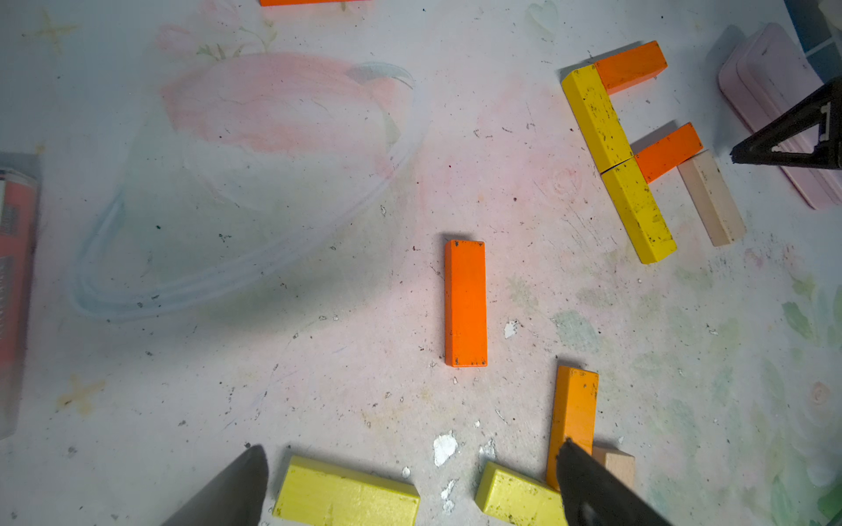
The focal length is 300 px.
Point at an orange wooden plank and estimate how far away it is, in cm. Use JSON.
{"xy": [577, 384], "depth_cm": 23.2}
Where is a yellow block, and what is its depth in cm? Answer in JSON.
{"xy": [583, 86], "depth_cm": 26.5}
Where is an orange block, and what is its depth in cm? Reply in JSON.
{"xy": [466, 327], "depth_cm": 21.7}
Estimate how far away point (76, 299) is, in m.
0.178
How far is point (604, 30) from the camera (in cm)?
29.6
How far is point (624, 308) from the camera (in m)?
0.267
